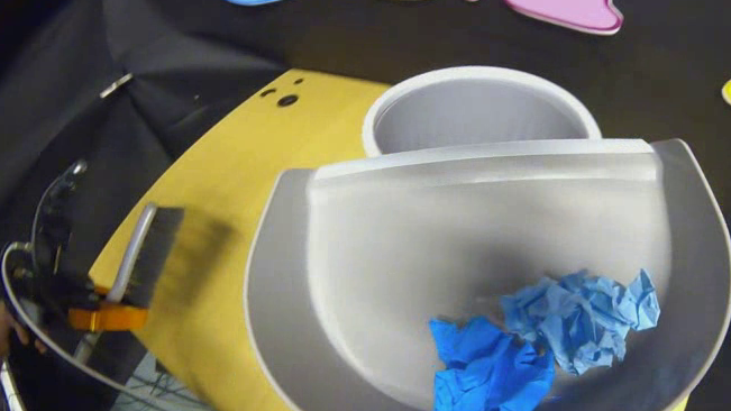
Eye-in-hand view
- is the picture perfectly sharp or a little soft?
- it's a little soft, with some blur in places.
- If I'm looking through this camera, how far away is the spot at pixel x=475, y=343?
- The spot at pixel x=475, y=343 appears at a camera distance of 0.126 metres.
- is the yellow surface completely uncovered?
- no, there are things covering parts of it.
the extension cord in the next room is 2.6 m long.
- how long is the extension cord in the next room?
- it's 2.6 m long.
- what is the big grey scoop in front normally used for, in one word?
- cleaning
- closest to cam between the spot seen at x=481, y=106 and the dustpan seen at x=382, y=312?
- Between the dustpan seen at x=382, y=312 and the spot seen at x=481, y=106, the nearer to the camera turns out to be the dustpan.
